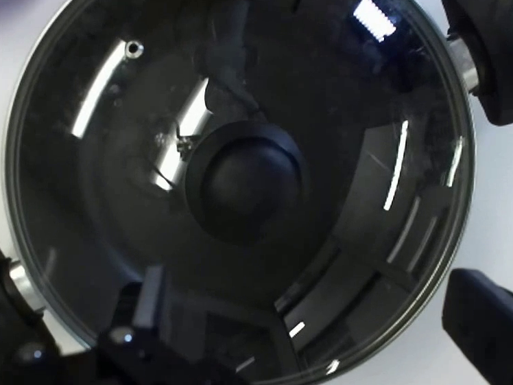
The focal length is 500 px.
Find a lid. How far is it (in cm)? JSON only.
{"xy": [239, 142], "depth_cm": 22.7}
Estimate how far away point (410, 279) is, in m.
0.29
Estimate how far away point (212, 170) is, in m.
0.23
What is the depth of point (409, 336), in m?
0.40
